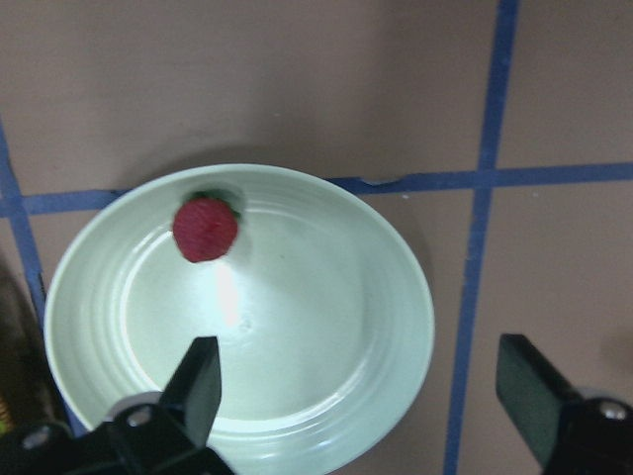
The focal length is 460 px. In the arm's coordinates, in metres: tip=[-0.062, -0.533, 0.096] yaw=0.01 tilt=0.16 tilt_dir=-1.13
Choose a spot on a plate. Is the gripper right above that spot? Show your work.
Plate: pixel (315, 304)
Going straight down, the gripper lands at: (338, 253)
Error right in the image ≈ -0.012 m
Error up in the image ≈ -0.031 m
Image right, in the arm's axes = (cos(yaw), sin(yaw)) = (cos(0.01), sin(0.01)) = (1.000, 0.010)
Image up, in the arm's axes = (-sin(yaw), cos(yaw)) = (-0.010, 1.000)
Move = error right × image right + error up × image up = -0.012 × (1.000, 0.010) + (-0.031) × (-0.010, 1.000) = (-0.012, -0.031) m
Target = tip + move = (-0.062, -0.533) + (-0.012, -0.031) = (-0.074, -0.564) m
Distance to move = √((-0.012)² + (-0.031)²) = 0.033 m
Lined up (within 0.02 m)? 0.033 ≥ 0.02, so no
